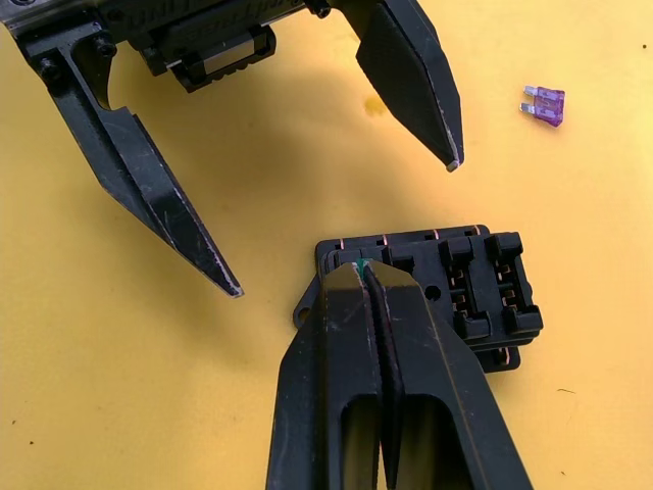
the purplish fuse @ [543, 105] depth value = 17 cm
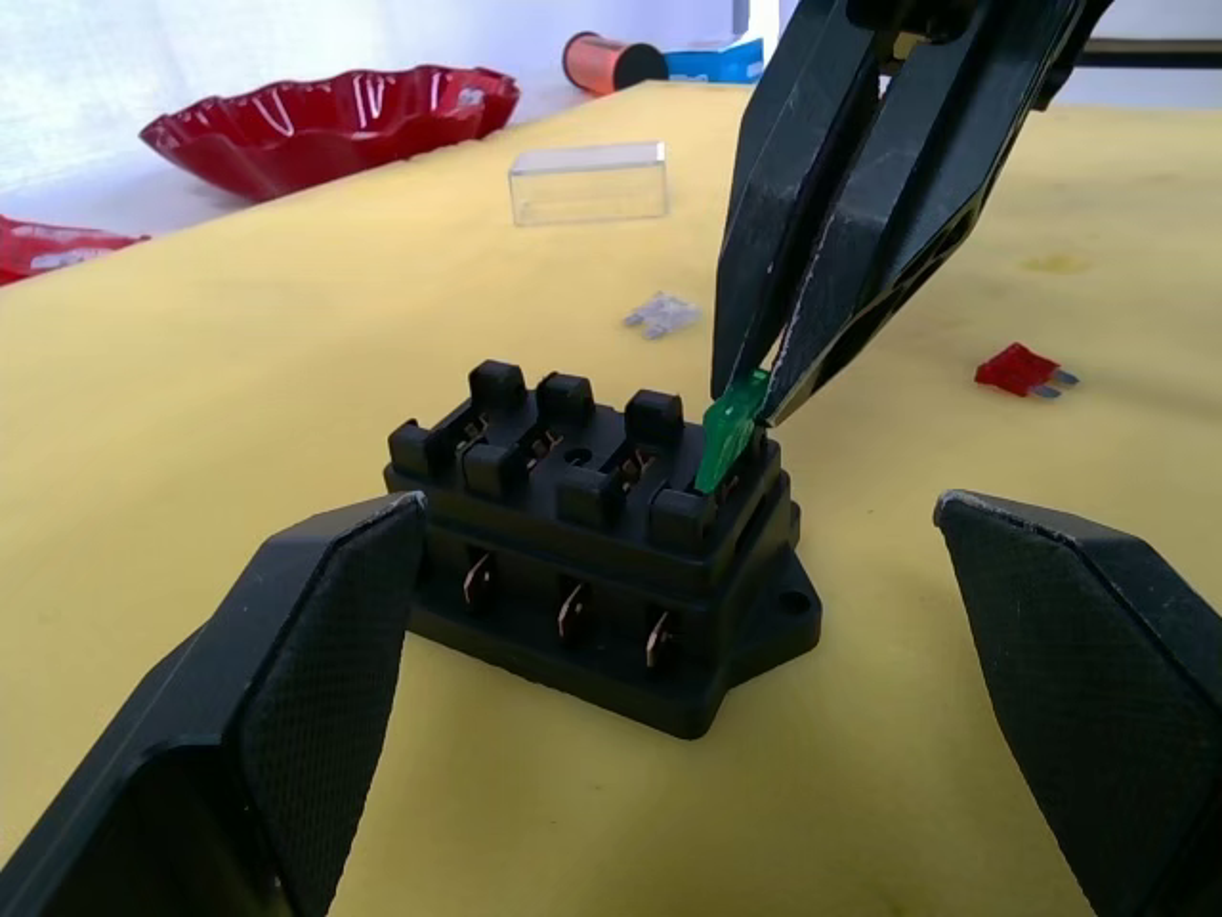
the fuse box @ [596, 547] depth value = 12 cm
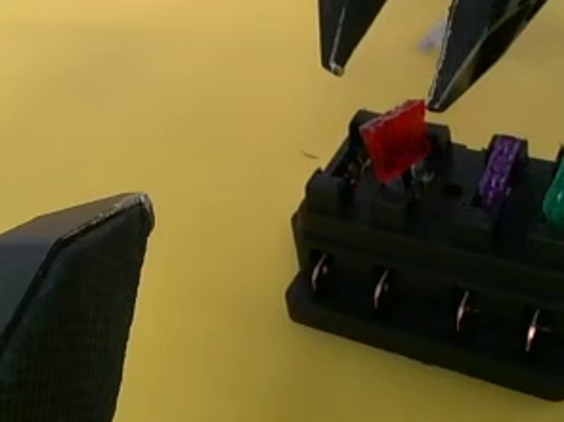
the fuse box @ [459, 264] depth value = 15 cm
